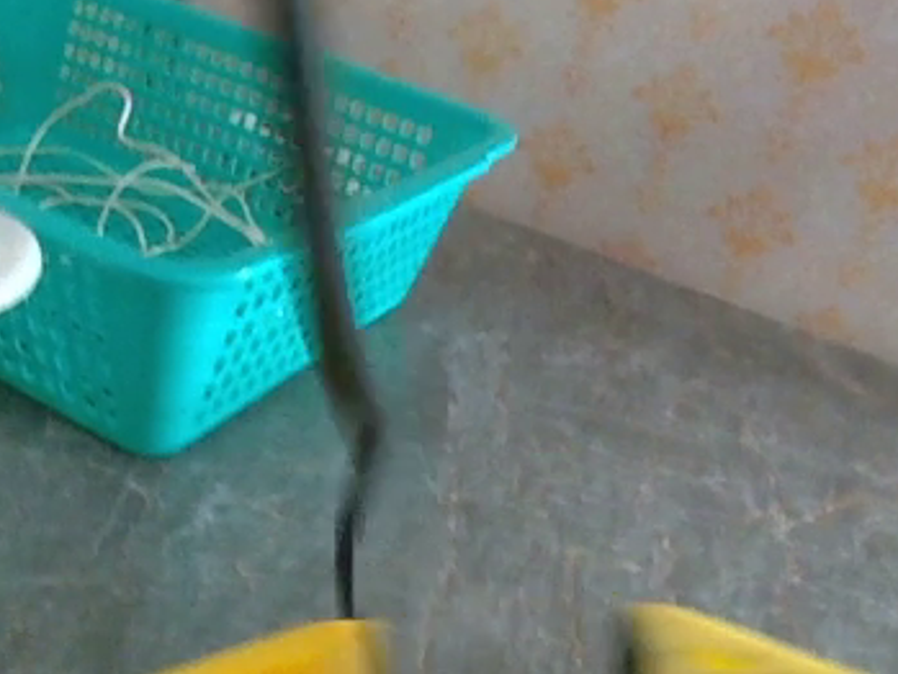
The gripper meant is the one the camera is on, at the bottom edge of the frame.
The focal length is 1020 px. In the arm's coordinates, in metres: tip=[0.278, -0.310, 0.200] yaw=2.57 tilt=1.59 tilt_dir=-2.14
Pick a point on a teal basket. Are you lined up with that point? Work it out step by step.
Teal basket: pixel (137, 346)
Going straight down, the gripper lands: below the picture
Error right in the picture ≈ -0.097 m
Error up in the picture ≈ 0.232 m
Picture right, in the arm's axes = (cos(yaw), sin(yaw)) = (cos(2.57), sin(2.57)) = (-0.841, 0.541)
Picture up, in the arm's axes = (-sin(yaw), cos(yaw)) = (-0.541, -0.841)
Move = error right × picture right + error up × picture up = -0.097 × (-0.841, 0.541) + 0.232 × (-0.541, -0.841) = (-0.044, -0.248) m
Goal = tip + move = (0.278, -0.310) + (-0.044, -0.248) = (0.234, -0.558) m
Length of the move = √((-0.044)² + (-0.248)²) = 0.252 m
Lined up (within 0.02 m)? 0.252 ≥ 0.02, so no
